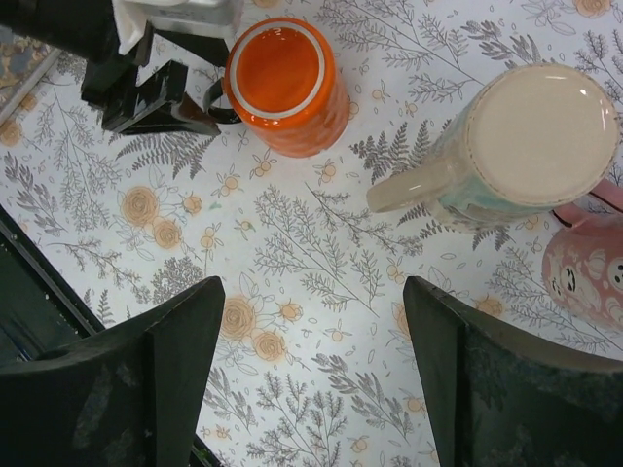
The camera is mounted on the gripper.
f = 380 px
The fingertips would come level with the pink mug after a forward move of 72mm.
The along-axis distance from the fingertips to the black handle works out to 230mm.
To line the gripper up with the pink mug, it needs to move 183mm to the right.
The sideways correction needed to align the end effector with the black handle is 81mm to the left.
